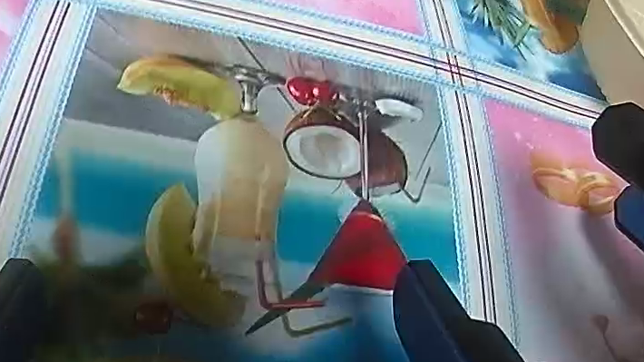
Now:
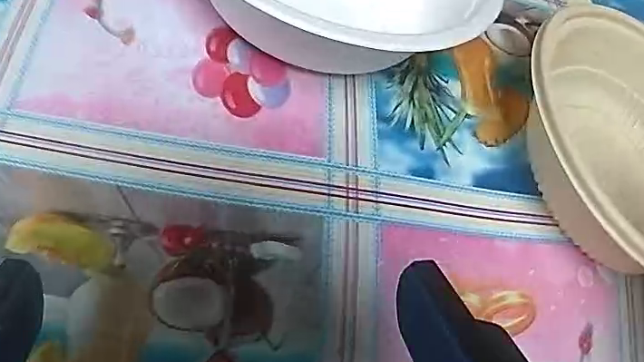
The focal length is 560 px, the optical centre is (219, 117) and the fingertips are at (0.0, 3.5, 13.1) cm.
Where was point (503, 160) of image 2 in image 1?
[567, 66]
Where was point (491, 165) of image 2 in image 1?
[558, 68]
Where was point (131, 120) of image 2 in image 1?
out of view
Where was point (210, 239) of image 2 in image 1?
[337, 93]
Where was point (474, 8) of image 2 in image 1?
out of view
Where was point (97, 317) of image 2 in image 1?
[231, 160]
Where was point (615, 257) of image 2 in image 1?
out of view
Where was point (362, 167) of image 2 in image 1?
[458, 49]
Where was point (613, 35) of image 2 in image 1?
out of view
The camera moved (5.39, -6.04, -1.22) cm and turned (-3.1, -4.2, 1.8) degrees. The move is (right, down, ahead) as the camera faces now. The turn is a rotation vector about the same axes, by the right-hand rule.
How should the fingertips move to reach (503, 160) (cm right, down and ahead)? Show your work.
Same point in image 1: (567, 66)
Lens distortion: too large to triangulate
Depth by eye ≈ 22.4 cm
Right of the camera ≈ 12.5 cm
Down from the camera ≈ 1.9 cm
Offset = (right, down, depth) - fingertips = (12.5, 1.9, 22.4) - (0.0, 3.5, 13.1) = (12.5, -1.6, 9.3) cm
Is that point where the fingertips would close? no
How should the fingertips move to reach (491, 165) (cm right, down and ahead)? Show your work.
Same point in image 1: (558, 68)
Lens distortion: too large to triangulate
Depth by eye ≈ 22.2 cm
Right of the camera ≈ 11.8 cm
Down from the camera ≈ 2.1 cm
Offset = (right, down, depth) - fingertips = (11.8, 2.1, 22.2) - (0.0, 3.5, 13.1) = (11.8, -1.4, 9.1) cm
Is that point where the fingertips would close? no
